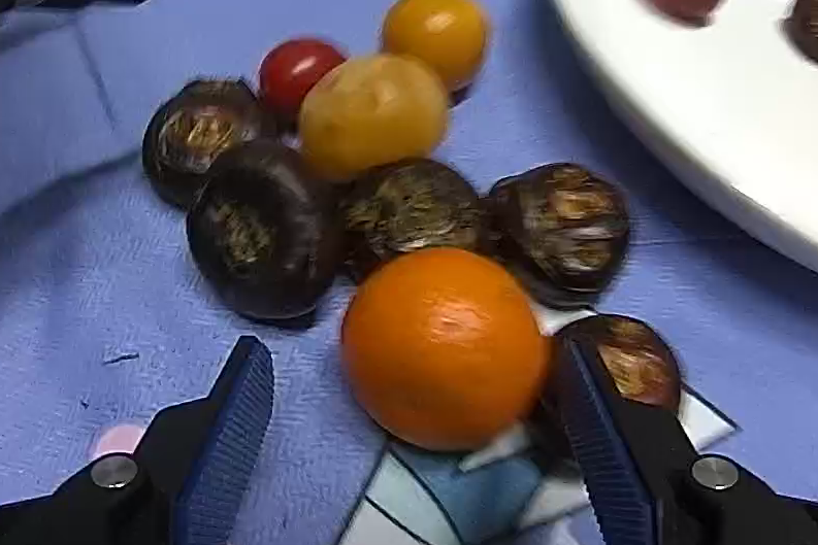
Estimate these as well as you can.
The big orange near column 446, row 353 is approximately 4.1 centimeters in width.
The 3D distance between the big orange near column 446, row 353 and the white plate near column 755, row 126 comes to 16.8 centimeters.
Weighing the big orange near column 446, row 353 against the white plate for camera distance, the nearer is the big orange.
